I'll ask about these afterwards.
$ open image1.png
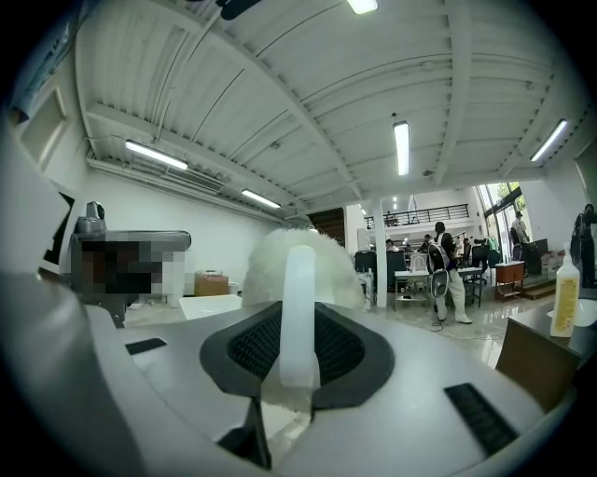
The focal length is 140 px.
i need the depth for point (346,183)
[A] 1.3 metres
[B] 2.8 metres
B
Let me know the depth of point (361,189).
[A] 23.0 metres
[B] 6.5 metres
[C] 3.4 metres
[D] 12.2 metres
C
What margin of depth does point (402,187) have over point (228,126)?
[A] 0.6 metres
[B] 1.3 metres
B
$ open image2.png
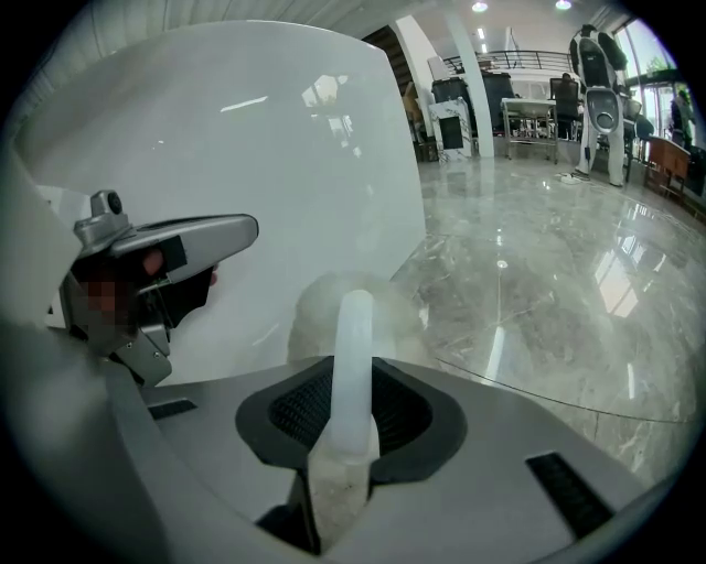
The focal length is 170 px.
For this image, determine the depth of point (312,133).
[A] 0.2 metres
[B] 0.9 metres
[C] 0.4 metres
A
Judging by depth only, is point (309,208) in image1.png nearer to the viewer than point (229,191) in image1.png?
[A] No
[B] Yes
A
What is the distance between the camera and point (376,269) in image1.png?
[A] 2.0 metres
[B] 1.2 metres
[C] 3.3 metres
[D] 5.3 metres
C
